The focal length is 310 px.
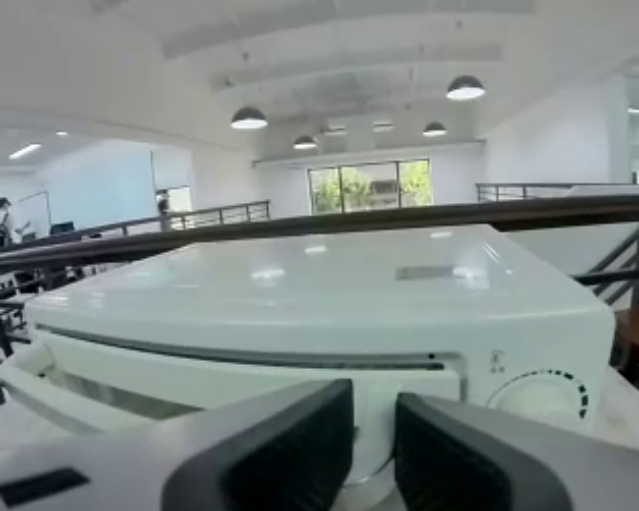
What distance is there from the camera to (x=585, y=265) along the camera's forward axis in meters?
2.048

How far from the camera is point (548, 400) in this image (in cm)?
10.7

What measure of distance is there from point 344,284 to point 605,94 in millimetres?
4177

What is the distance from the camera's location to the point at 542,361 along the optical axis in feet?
0.356

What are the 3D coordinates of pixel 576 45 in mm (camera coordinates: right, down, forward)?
(2872, -2457, 2298)

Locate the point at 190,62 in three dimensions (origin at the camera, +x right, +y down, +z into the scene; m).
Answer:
(-2.150, -2.992, 4.303)

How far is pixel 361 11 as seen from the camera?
3.472 meters

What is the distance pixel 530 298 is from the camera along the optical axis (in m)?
0.116

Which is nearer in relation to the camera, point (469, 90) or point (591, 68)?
point (591, 68)

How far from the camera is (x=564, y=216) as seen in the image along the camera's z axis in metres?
0.611

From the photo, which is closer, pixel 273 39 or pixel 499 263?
pixel 499 263

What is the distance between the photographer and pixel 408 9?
3.364 m

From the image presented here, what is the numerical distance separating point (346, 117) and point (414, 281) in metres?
6.437

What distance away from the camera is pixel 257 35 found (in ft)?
12.541

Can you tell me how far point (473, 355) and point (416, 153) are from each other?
6.383 m

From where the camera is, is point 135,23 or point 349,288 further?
point 135,23

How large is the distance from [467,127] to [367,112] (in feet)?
6.983

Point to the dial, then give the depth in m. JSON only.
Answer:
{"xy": [542, 395], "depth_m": 0.106}
